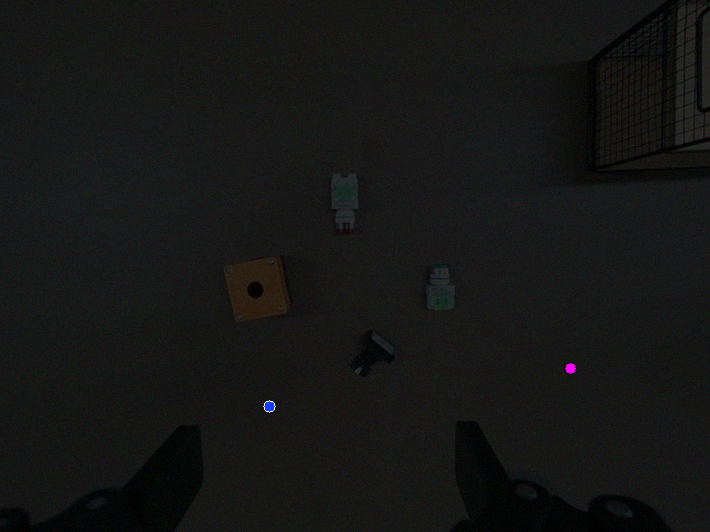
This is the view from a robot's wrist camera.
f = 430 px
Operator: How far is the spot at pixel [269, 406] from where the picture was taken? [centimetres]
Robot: 64.9 cm
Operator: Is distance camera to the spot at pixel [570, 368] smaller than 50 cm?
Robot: nope
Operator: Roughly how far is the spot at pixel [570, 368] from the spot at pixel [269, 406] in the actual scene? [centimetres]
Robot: 46.0 cm
